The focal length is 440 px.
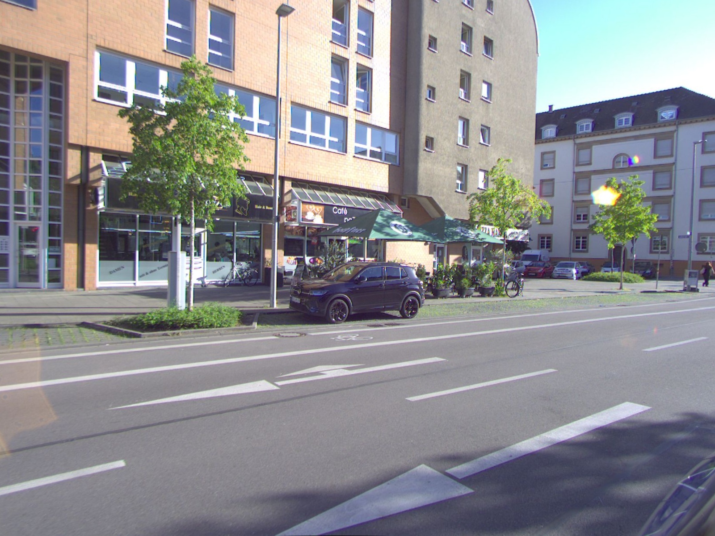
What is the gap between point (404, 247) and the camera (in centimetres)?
2586

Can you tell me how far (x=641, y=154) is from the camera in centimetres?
4778

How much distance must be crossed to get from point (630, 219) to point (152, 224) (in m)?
26.8

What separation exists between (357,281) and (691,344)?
23.8 ft

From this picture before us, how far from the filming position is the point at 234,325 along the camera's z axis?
10.1m

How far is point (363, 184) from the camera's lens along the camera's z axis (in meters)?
22.6

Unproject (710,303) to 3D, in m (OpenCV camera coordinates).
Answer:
(14.70, 1.43, 19.28)

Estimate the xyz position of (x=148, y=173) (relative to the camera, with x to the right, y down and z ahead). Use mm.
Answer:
(-5036, -2193, 10427)

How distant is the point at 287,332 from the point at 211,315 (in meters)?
1.84

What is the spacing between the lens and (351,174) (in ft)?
72.2

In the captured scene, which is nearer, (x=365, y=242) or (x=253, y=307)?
(x=253, y=307)

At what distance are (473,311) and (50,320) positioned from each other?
1187 centimetres

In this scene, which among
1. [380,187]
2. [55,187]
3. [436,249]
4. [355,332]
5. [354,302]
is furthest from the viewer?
[436,249]

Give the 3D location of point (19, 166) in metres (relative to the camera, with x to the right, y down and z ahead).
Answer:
(-12.29, -3.56, 15.50)

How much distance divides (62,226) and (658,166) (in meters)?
52.8

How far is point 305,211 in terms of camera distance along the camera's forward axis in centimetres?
1958

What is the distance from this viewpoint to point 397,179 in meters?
24.3

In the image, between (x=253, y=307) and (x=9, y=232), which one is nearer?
(x=253, y=307)

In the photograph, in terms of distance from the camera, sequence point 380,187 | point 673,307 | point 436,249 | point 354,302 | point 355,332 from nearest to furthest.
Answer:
point 355,332
point 354,302
point 673,307
point 380,187
point 436,249

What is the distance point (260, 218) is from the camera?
18218mm

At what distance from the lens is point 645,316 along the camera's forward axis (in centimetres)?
1406

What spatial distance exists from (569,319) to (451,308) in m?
3.57

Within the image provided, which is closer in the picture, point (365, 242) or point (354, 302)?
point (354, 302)
